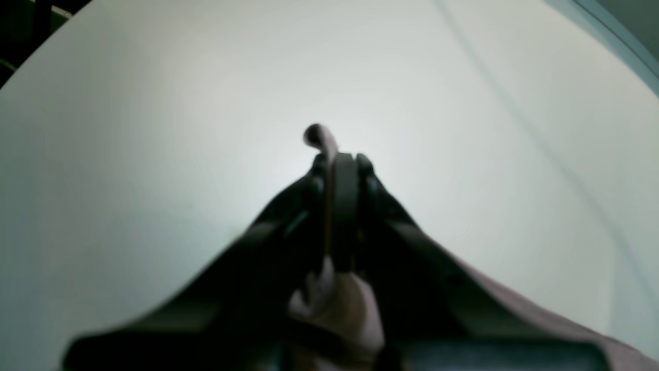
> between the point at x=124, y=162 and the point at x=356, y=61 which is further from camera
The point at x=356, y=61.
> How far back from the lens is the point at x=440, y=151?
Around 23.7 centimeters.
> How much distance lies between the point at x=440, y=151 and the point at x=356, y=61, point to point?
Around 11.0 centimeters.
